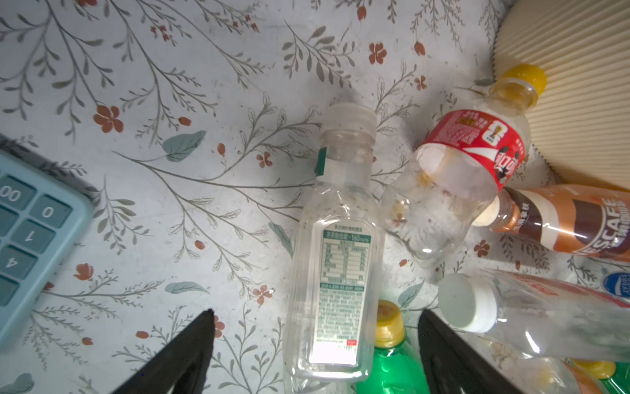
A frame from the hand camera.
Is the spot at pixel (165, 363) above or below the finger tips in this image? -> In the image, the spot at pixel (165, 363) is below the finger tips.
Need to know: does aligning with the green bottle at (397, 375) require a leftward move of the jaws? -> No.
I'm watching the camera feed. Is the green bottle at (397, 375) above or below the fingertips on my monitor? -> In the photo, the green bottle at (397, 375) is below the fingertips.
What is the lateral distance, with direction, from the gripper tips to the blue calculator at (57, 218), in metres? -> Around 0.164 m left.
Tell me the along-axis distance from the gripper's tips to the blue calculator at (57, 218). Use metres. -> That'd be 0.062 m.
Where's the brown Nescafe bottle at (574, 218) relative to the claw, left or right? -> Right, I think.
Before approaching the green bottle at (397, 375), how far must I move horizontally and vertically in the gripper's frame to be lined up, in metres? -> It's 0.070 m right and 0.121 m down in the gripper's frame.
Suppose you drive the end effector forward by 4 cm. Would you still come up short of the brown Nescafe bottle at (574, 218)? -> Yes.
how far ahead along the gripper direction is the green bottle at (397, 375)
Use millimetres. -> 41 mm from the fingertips.
